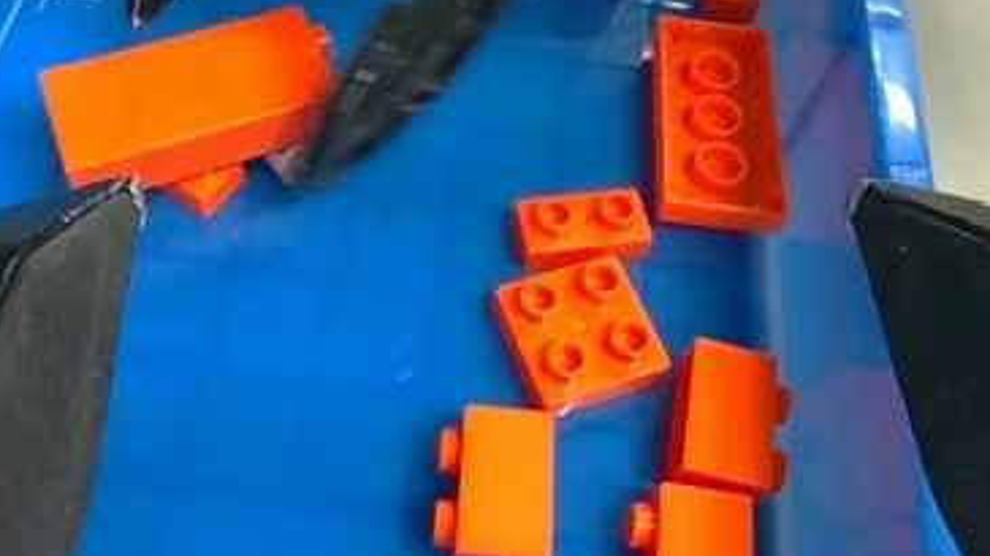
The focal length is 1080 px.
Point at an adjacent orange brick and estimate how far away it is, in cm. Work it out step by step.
Location: (500, 519)
Opposite edges: (458, 489), (553, 495)
Size in the image = √((553 - 458)² + (495 - 489)²) = 95 px
True size ≈ 1.8 cm
Distance from the camera = focal length × true size / size in the image = 1080 × 1.8 / 95 = 20.5 cm
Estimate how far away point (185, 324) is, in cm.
23.4
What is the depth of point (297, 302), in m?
0.238
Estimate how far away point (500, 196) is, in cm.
25.5
